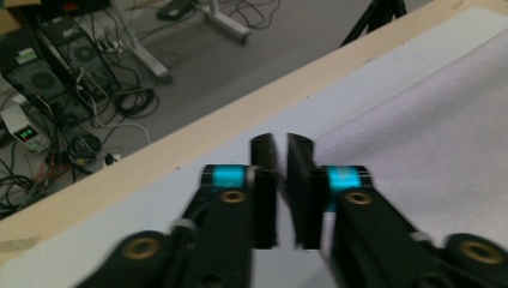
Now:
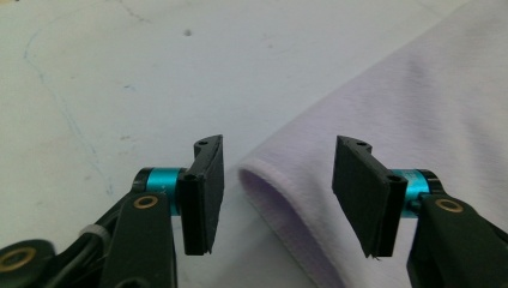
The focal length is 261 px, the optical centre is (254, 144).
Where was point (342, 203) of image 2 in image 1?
on the gripper
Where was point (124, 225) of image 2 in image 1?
on the gripper
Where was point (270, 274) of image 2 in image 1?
out of view
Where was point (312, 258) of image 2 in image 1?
out of view
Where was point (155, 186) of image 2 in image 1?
on the gripper
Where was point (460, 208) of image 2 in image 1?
on the gripper
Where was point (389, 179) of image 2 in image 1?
on the gripper
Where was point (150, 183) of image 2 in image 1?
on the gripper
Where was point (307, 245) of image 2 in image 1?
out of view
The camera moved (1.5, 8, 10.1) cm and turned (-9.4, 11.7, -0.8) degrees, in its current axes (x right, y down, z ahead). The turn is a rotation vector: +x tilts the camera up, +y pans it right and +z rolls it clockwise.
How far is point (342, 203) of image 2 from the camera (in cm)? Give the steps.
Same point in image 1: it moves with the camera, so can't triangulate
Depth ≈ 9.6 cm
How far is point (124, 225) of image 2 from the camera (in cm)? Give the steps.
Same point in image 1: it moves with the camera, so can't triangulate
Depth ≈ 5.9 cm
